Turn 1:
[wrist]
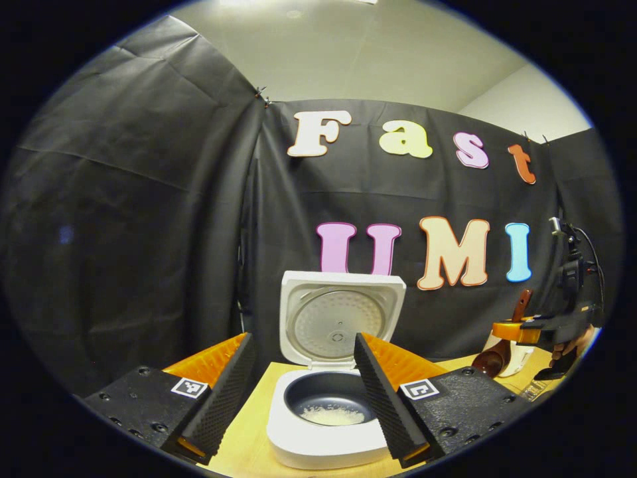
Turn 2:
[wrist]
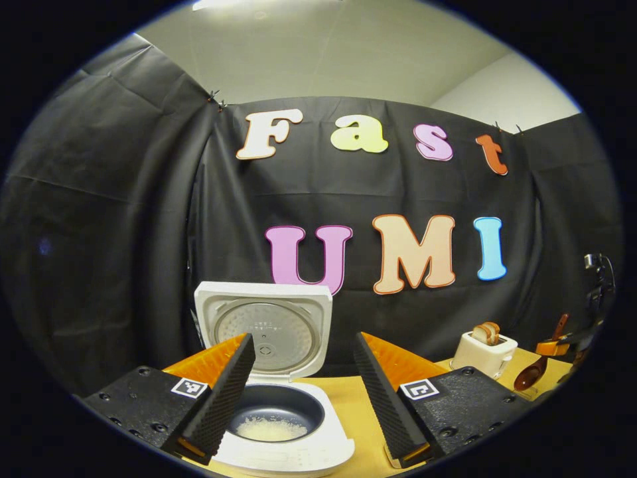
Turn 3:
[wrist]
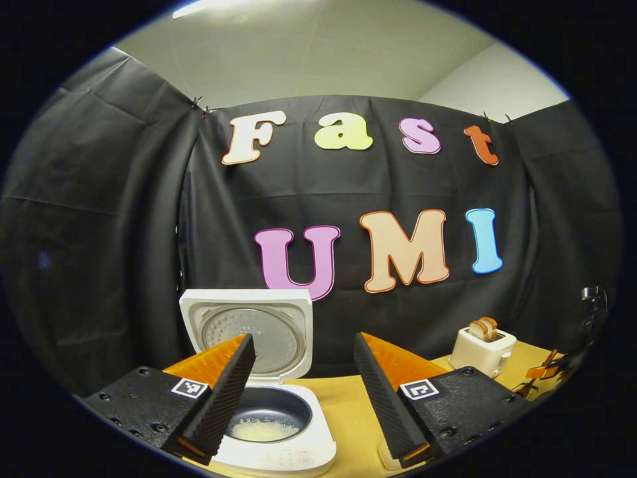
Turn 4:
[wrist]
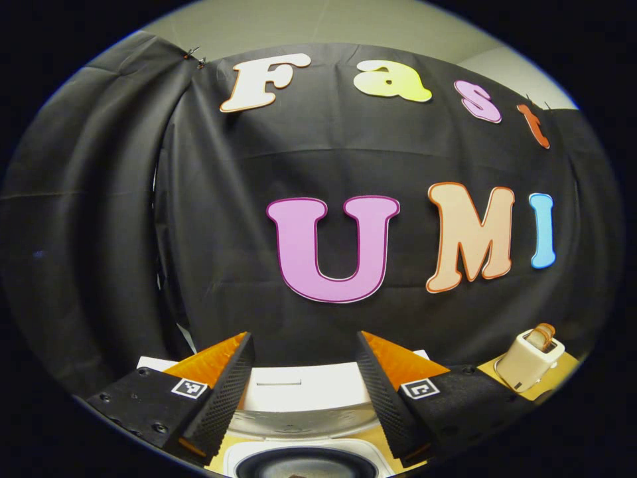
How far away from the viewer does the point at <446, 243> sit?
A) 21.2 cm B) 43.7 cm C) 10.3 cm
B

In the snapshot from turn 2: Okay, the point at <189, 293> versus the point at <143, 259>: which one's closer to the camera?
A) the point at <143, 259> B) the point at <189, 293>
A

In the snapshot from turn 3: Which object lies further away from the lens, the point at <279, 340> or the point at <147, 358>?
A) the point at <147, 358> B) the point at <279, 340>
A

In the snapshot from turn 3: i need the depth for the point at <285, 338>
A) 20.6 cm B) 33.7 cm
B

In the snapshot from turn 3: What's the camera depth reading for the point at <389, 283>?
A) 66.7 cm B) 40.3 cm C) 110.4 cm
A

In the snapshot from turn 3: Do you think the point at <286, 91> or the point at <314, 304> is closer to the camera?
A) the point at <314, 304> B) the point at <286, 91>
A

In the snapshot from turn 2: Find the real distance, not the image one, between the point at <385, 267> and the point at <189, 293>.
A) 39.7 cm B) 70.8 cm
B

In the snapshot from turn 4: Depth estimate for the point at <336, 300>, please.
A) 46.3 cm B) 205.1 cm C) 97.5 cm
A

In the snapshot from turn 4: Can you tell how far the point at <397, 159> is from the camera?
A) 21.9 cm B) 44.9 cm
B

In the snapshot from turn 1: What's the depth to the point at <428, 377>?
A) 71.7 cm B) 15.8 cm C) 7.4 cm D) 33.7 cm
C

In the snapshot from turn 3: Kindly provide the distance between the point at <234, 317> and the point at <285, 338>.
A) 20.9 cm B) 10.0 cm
B

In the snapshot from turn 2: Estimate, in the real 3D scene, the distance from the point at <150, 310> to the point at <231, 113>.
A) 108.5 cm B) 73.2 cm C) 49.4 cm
A

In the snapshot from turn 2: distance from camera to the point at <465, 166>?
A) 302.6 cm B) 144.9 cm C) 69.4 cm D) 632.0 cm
C

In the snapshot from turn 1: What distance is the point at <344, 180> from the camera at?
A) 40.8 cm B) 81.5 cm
B

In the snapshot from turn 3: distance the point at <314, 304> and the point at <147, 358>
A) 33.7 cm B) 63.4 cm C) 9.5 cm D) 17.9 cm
B

